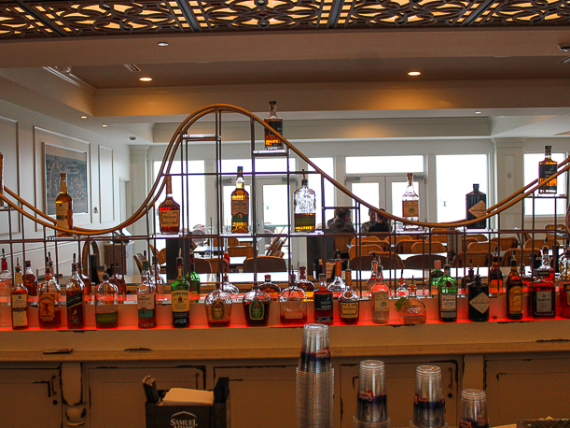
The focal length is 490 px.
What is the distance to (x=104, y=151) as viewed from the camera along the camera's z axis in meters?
8.21

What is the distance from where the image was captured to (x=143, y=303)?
7.41 feet

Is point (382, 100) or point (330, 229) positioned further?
point (382, 100)

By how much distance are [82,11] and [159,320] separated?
1.81 meters

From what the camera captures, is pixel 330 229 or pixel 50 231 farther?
pixel 50 231

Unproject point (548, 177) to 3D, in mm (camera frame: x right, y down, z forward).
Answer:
(1317, -185, 2489)

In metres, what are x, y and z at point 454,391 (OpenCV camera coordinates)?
(0.77, 0.81, 2.26)

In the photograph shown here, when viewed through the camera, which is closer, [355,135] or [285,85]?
[285,85]

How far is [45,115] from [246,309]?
16.5 ft

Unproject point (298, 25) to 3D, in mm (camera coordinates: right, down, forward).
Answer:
(84, -1208, 3159)

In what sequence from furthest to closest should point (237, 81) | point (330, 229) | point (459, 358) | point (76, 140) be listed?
1. point (76, 140)
2. point (237, 81)
3. point (330, 229)
4. point (459, 358)

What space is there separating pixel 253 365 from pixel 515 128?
7561 millimetres

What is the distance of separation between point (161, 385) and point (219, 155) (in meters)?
1.12

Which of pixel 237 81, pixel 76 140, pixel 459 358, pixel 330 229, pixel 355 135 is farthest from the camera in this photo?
pixel 355 135

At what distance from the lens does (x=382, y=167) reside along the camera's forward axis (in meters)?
9.70

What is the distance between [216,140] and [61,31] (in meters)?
1.51

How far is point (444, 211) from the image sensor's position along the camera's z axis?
9.85 meters

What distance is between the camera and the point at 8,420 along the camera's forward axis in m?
2.22

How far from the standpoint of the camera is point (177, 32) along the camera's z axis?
321 centimetres

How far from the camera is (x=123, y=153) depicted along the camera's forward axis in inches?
363

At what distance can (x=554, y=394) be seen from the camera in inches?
90.2

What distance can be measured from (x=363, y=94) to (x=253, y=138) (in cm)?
406

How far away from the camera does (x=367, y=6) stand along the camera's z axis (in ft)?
9.28
